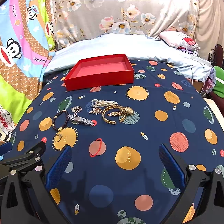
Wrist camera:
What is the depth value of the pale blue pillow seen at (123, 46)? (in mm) 685 mm
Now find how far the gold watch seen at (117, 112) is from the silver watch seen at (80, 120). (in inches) 3.5 in
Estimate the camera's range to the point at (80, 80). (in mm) 337 mm
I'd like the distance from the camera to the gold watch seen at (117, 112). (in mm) 262 mm
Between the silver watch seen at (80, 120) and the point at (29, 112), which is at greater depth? the point at (29, 112)
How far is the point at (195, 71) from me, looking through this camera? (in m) 0.478 m
